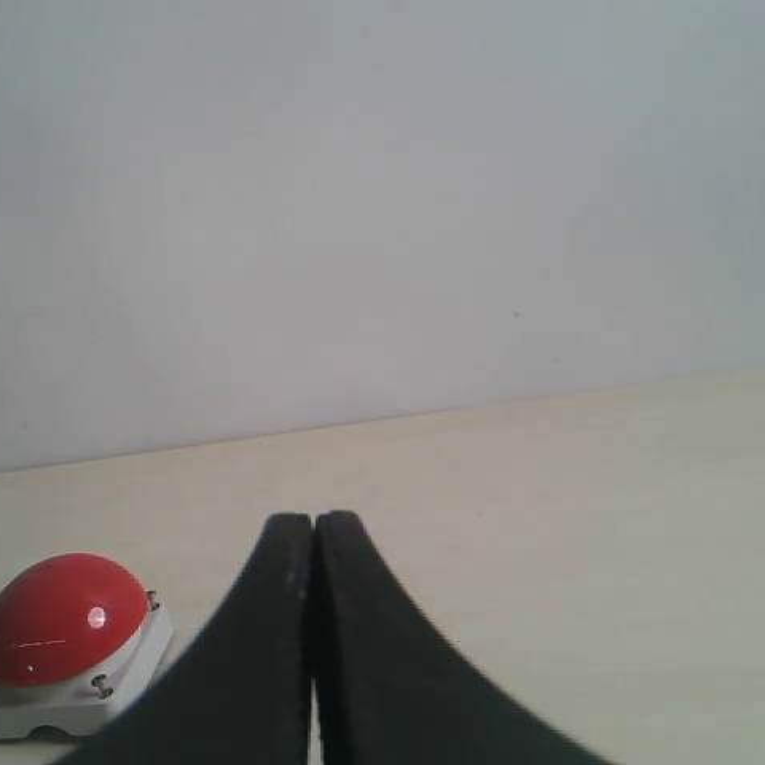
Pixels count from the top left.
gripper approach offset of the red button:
24.0 centimetres
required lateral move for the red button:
left
